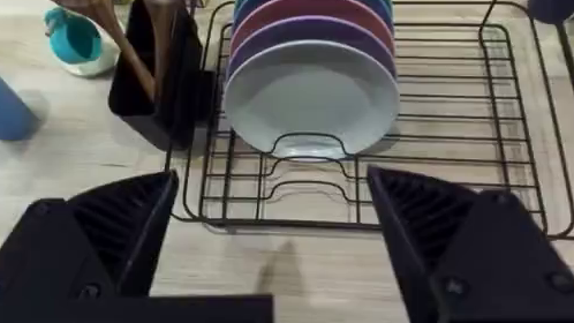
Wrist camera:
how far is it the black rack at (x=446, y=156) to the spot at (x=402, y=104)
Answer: About 0.082 m apart.
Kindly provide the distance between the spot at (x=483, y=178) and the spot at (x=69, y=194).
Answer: roughly 0.483 m
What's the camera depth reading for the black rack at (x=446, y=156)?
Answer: Approximately 0.502 m.
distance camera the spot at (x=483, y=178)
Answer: Roughly 0.492 m.
